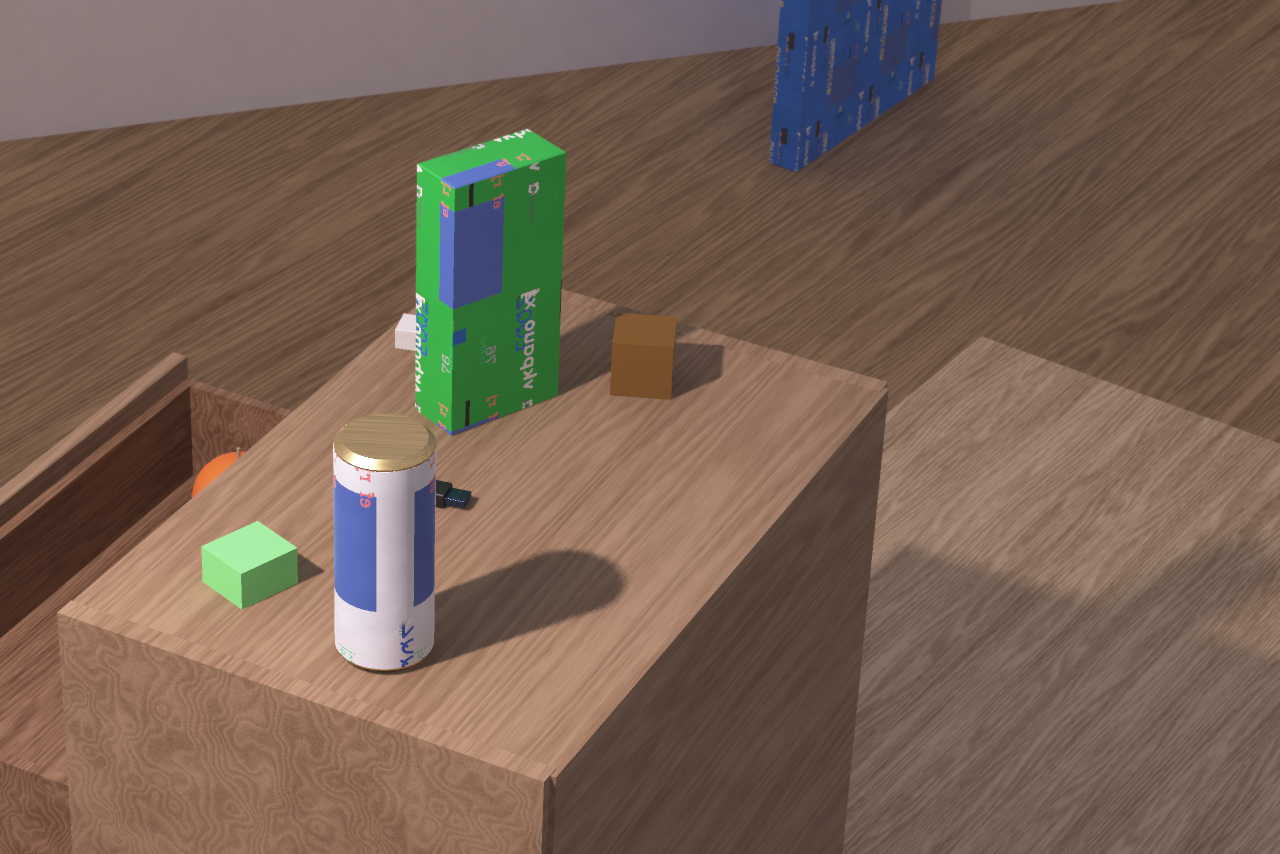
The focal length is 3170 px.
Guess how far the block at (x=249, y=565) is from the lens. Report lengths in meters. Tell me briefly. The scene depth at the block at (x=249, y=565) is 1.72 m.
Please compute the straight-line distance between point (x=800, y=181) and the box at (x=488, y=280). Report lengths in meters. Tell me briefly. From point (x=800, y=181) to the box at (x=488, y=280) it is 3.15 m.
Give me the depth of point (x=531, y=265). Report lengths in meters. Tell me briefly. The distance from the camera to point (x=531, y=265) is 1.87 m.
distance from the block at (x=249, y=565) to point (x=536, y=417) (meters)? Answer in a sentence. A string stretched from the block at (x=249, y=565) to point (x=536, y=417) would measure 0.25 m.
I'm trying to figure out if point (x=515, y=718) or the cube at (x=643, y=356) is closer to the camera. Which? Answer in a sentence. For point (x=515, y=718) versus the cube at (x=643, y=356), closer to the camera is point (x=515, y=718).
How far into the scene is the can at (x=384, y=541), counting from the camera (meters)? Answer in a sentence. From the viewpoint of this photo, the can at (x=384, y=541) is 1.64 m away.
